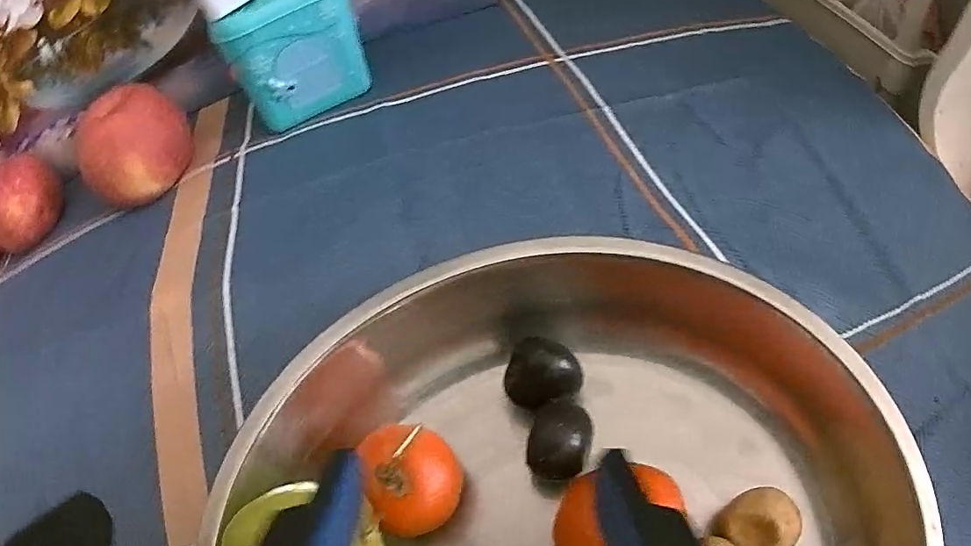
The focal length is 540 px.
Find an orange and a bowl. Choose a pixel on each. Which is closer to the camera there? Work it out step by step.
Orange: at (411, 482), depth ≈ 15.2 cm
Bowl: at (718, 384), depth ≈ 17.2 cm
Depths: 15.2 < 17.2
Closer to the camera: orange
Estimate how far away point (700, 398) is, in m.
0.17
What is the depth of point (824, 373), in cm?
14.6
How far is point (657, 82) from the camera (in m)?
0.27
